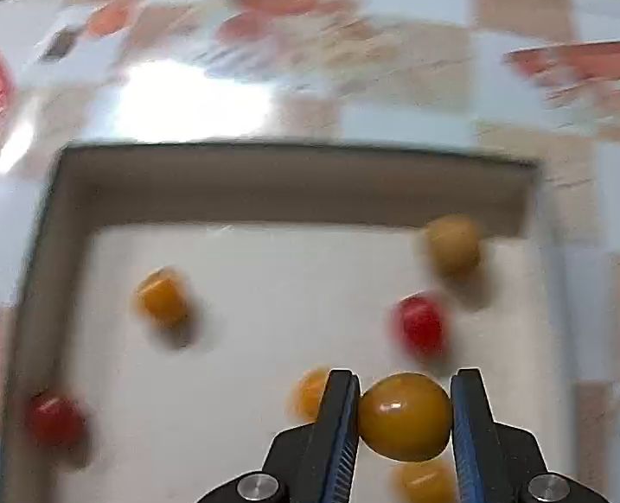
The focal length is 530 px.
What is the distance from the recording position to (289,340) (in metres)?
0.212

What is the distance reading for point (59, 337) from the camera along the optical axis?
21.5cm

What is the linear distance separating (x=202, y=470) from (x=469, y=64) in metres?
0.236

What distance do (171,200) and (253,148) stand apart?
0.052m

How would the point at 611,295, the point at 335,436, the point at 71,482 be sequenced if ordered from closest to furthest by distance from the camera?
the point at 335,436 < the point at 71,482 < the point at 611,295

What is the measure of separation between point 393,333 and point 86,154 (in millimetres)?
154

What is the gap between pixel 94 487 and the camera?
0.628 ft

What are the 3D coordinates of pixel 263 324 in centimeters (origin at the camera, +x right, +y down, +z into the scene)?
(-1.9, 2.9, 21.6)

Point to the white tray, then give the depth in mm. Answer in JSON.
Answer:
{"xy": [280, 163], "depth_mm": 219}

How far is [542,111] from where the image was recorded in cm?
25.2

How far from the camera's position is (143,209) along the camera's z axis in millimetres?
239

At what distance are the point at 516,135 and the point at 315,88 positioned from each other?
105 mm

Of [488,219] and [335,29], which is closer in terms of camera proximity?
[488,219]

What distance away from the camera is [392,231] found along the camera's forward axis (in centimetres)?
22.9

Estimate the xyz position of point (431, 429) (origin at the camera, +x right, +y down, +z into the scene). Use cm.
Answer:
(2.6, 3.9, 11.1)

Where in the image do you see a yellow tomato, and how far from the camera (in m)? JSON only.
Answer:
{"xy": [405, 414], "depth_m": 0.112}

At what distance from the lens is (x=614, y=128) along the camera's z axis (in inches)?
9.73

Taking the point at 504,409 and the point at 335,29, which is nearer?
the point at 504,409

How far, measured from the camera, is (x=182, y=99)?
0.866ft
